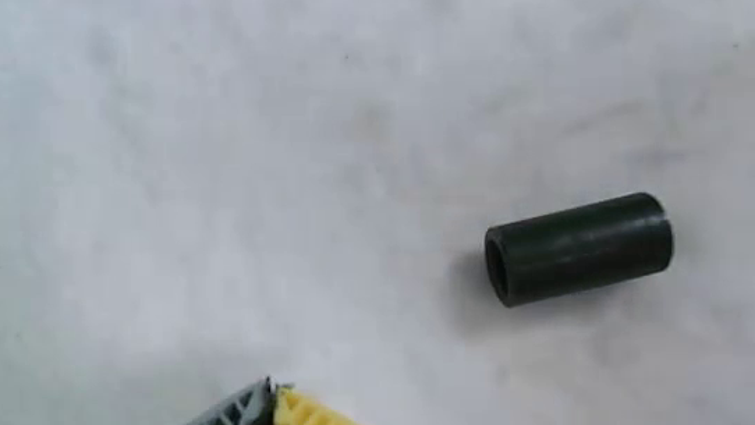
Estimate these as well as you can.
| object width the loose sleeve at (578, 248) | 17 millimeters |
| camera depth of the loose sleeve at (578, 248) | 131 millimeters |
